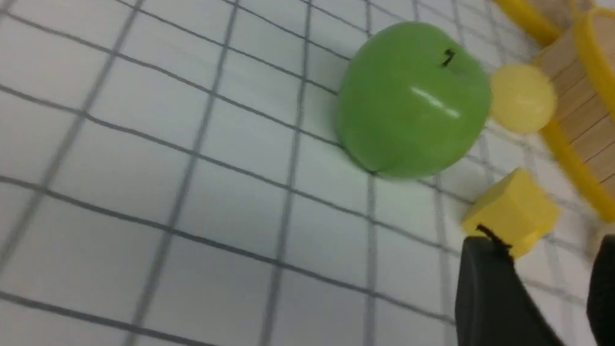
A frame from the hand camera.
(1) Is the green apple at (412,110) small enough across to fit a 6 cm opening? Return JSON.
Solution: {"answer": false}
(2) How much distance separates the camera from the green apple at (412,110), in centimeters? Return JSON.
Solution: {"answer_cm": 25.2}
